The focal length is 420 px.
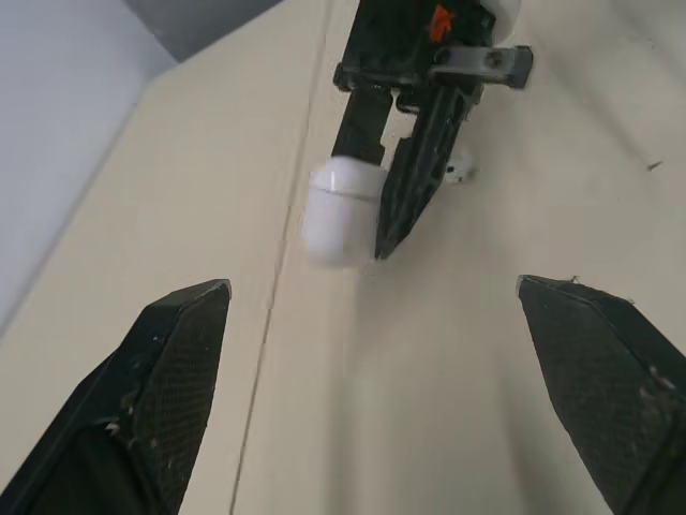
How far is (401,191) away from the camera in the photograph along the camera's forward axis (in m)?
0.173

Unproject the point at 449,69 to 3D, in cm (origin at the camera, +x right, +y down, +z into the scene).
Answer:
(4.0, -7.2, 15.9)

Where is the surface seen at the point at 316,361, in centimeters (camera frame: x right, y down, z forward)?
(-1.6, 6.0, 24.5)

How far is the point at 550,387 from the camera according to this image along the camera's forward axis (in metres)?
0.088

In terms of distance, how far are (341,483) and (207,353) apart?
151 mm

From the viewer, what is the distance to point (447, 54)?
0.526ft

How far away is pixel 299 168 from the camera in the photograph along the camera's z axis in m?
0.356

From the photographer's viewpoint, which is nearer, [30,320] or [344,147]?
[344,147]

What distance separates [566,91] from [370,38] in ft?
0.499

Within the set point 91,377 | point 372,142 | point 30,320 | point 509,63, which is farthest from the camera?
point 30,320

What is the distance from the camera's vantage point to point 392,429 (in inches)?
7.96

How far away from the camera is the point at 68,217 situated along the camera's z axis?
0.580m

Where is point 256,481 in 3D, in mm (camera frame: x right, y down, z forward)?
(-46, 118, 221)

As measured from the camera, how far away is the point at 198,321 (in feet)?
0.258

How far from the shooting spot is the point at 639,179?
20.8cm

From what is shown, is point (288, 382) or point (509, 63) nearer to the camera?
point (509, 63)

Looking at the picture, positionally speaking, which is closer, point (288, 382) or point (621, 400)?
point (621, 400)

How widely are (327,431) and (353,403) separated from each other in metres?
0.020

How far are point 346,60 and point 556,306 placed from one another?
14.0cm

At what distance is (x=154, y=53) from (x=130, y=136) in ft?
0.713

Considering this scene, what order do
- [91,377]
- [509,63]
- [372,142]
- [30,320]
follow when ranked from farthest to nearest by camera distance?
[30,320] → [372,142] → [509,63] → [91,377]

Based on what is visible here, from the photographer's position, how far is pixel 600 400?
7.0 cm

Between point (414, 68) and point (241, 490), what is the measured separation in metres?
0.221
